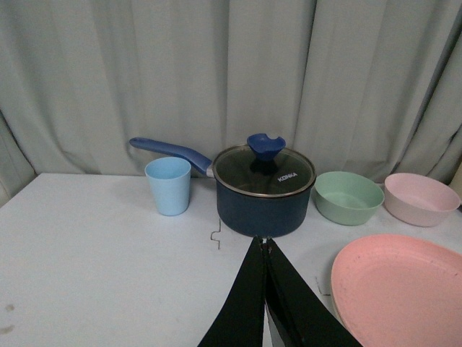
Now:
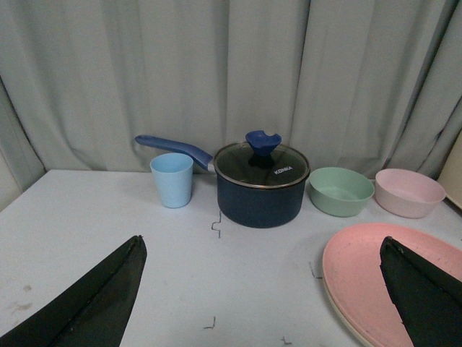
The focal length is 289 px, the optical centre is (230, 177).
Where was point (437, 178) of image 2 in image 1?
[449, 182]
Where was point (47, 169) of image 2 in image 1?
[37, 172]
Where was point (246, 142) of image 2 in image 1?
[247, 146]
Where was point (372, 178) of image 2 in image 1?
[381, 183]
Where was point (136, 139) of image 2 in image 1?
[131, 141]
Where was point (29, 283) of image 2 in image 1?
[11, 302]
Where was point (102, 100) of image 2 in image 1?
[94, 100]
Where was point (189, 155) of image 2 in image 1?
[186, 160]
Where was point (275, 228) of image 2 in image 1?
[278, 238]
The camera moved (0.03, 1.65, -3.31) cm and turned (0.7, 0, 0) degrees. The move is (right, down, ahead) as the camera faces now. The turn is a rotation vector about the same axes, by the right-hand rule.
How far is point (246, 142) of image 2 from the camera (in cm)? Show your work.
In image 1: (247, 146)
Lens distortion: small
Without the rotation = (247, 146) rotated by (-0.7, 0, 0) degrees = (247, 150)
Disparity in y = 150 - 142 = 8 px, too small to triangulate
Estimated depth ≈ 57.2 cm
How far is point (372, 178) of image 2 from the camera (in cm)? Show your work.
In image 1: (381, 183)
Lens distortion: small
Without the rotation = (381, 183) rotated by (-0.7, 0, 0) degrees = (381, 187)
Disparity in x = 381 - 372 = 9 px, too small to triangulate
Estimated depth ≈ 62.8 cm
